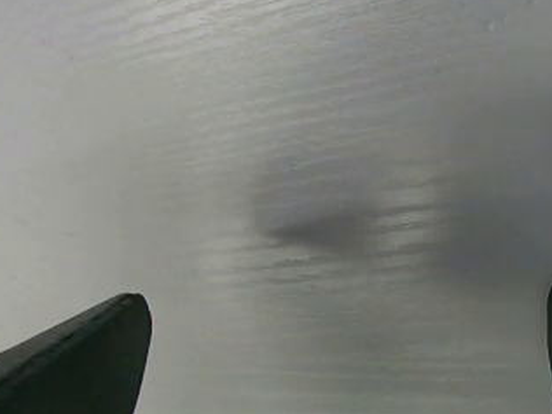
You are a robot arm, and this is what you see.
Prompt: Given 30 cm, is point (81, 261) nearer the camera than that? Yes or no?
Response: Yes

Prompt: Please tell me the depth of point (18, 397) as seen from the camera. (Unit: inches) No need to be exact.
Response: That's 4 in.

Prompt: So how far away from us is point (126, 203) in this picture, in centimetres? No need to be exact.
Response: Its depth is about 18 cm.

